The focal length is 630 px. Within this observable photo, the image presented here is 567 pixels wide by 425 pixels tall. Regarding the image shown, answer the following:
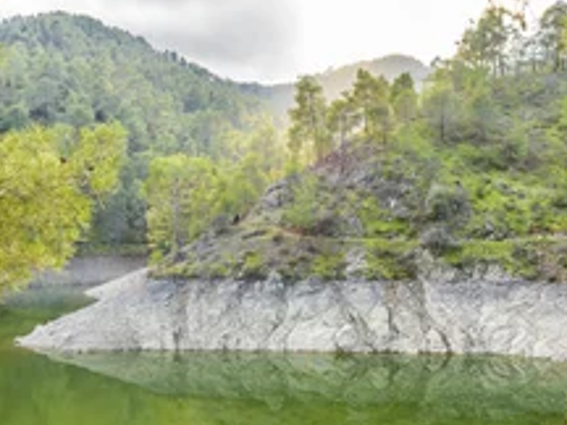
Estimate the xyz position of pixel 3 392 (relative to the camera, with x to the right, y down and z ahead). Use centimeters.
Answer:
(-1110, 728, 2604)

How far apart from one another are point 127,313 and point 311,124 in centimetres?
2608

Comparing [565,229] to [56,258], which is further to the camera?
[565,229]

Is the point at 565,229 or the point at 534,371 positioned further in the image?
the point at 565,229

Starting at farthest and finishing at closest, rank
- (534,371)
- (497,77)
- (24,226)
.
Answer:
(497,77) → (534,371) → (24,226)

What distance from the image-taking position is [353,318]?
3101cm

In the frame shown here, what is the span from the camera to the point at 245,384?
26.2 m

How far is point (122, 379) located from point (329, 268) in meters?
12.2

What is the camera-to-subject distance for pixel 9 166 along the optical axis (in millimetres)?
5230

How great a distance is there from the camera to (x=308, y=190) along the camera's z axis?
40498 millimetres

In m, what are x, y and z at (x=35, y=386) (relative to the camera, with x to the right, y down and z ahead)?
(-10.10, 7.26, 26.66)

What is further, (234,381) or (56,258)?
(234,381)

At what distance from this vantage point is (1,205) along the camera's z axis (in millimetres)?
5040

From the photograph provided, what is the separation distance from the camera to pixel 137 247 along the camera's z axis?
69.6 metres

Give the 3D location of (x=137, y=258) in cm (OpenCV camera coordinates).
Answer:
(-1487, 492, 6686)

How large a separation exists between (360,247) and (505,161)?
1895 cm

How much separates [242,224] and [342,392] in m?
18.2

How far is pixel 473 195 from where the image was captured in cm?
3948

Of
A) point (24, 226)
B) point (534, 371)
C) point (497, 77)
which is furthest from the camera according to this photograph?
point (497, 77)

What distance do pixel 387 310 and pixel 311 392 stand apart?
8064 mm

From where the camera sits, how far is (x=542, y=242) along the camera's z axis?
107ft

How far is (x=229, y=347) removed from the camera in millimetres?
31497

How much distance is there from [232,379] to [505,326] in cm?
1275
